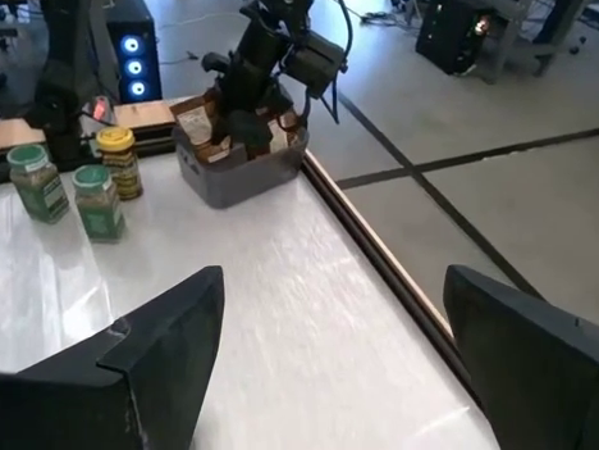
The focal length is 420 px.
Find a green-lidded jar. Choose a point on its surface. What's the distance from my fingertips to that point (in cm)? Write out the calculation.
Where the fingertips would meet: at (345, 288), depth ~ 10.9 cm
Green-lidded jar: at (35, 175), depth ~ 54.7 cm
Ahead = object depth - fingertip depth = 54.7 - 10.9 = 43.8 cm
Right of the fingertips ~ -36.8 cm
Down from the fingertips ~ -7.4 cm
Distance = sqrt(ahead**2 + right**2 + down**2) = sqrt(43.8**2 + (-36.8)**2 + (-7.4)**2) = 57.7 cm
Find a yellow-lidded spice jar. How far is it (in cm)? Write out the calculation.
Pixel: (115, 136)
Opposite edges: (112, 127), (130, 199)
Apparent size = sqrt((130 - 112)**2 + (199 - 127)**2) = 74 px
True size ~ 11.1 cm
Distance from the camera = focal length * true size / apparent size = 420 * 11.1 / 74 = 63.0 cm
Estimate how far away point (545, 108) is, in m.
3.089
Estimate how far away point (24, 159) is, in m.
0.541
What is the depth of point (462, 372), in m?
0.498
